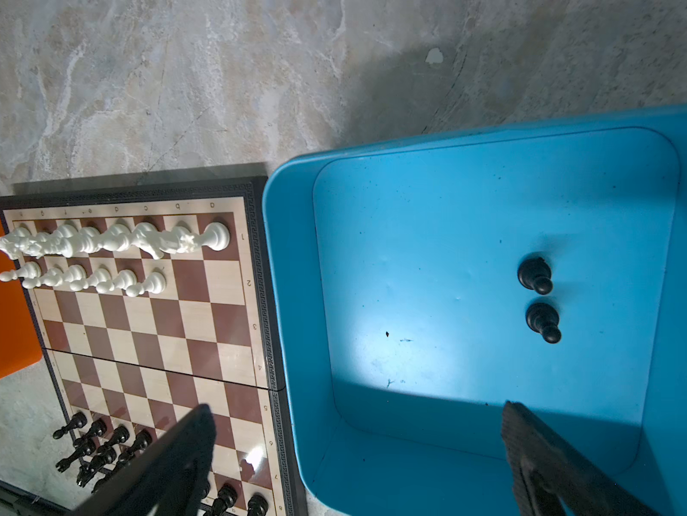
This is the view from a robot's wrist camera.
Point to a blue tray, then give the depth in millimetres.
x=285, y=313, 153 mm
